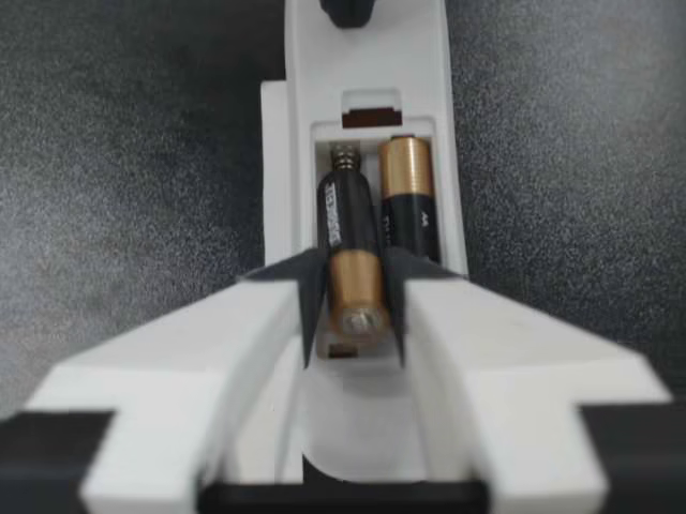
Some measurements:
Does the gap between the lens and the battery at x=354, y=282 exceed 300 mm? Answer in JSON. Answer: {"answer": false}
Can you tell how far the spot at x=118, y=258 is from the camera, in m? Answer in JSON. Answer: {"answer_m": 0.194}
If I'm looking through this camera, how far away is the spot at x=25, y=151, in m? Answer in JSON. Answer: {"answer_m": 0.204}
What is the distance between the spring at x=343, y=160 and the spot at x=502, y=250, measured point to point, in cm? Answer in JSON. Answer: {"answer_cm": 5.2}
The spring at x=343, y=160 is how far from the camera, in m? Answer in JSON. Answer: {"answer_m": 0.179}
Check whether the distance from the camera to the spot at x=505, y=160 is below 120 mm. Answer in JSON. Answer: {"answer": false}
